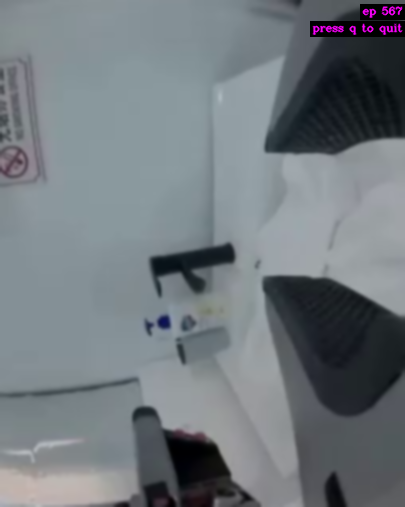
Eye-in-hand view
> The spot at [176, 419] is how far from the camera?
585 mm
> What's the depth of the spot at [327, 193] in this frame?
291 mm
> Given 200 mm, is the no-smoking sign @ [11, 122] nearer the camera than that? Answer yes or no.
No
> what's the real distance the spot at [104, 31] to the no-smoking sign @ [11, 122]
249 mm
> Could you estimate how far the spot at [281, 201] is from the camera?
394 mm
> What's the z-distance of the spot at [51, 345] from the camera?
579 mm
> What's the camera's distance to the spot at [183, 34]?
349 mm
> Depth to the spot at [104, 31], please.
296 mm
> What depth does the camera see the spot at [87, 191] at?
440 mm
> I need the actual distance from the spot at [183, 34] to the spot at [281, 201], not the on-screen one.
365 mm
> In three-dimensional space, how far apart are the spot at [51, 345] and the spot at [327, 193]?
721 mm
